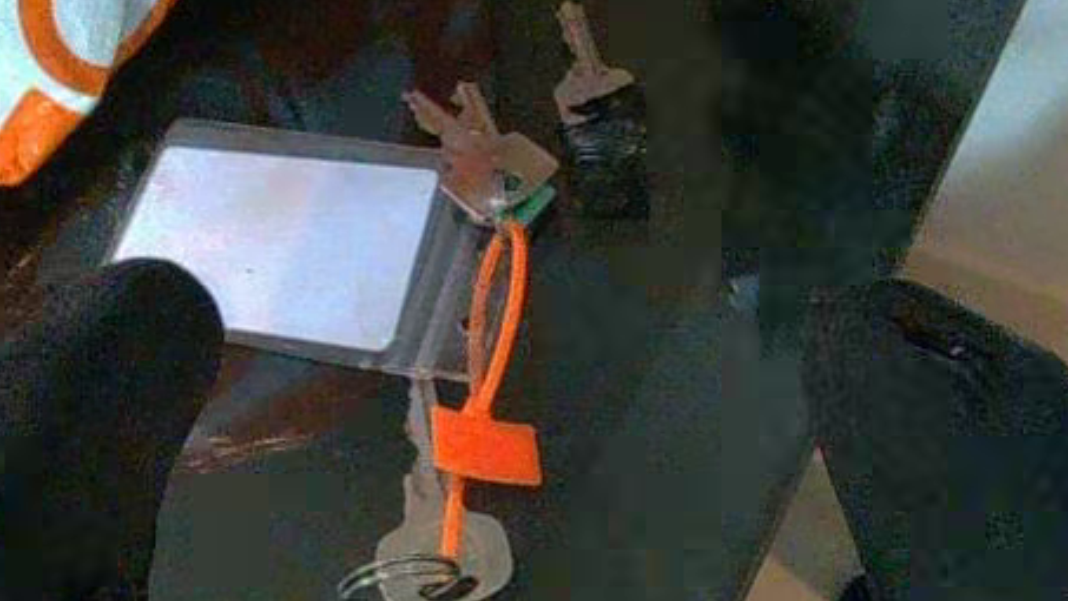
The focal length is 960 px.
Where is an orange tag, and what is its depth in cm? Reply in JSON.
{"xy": [484, 448], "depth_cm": 20.2}
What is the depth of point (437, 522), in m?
0.200
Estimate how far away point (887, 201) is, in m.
0.226
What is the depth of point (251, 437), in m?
0.226
